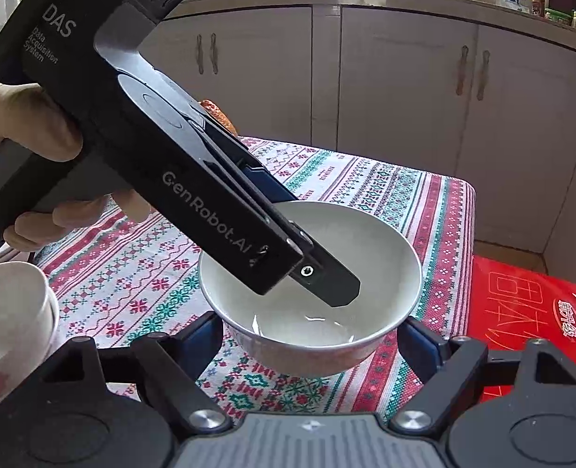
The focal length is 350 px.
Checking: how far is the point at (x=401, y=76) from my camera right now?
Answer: around 0.869 meters
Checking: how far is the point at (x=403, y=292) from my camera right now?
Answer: around 0.153 meters
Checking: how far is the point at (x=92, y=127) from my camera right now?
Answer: around 0.089 meters
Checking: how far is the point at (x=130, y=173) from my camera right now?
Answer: around 0.090 meters
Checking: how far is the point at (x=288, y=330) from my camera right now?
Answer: around 0.173 meters
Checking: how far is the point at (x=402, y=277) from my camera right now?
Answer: around 0.158 meters
